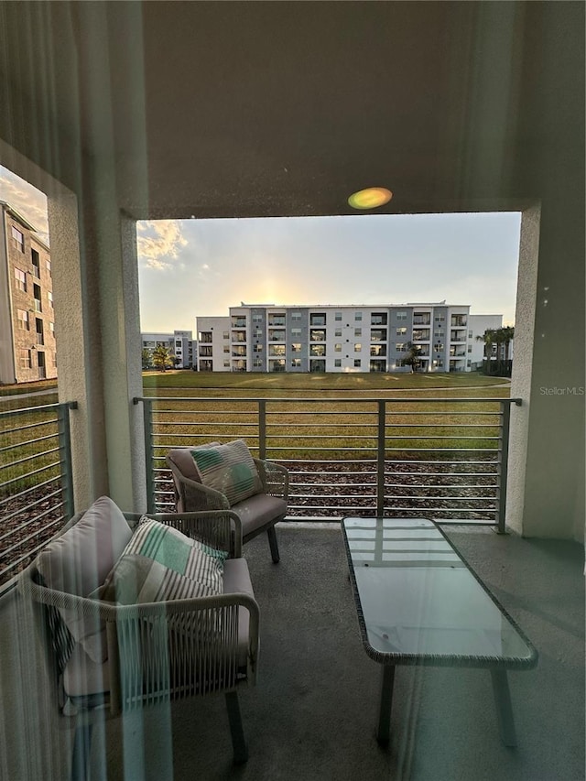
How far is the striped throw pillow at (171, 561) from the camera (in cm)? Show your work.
Opposite edges: (102, 587), (223, 587)
Physical size ≈ 29.5 cm
Size in pixels = 223 − 102 = 121 px
Focal length ≈ 340 px
Distance from the camera = focal length × physical size ÷ size in pixels = 340 × 29.5 ÷ 121 = 82.9 cm
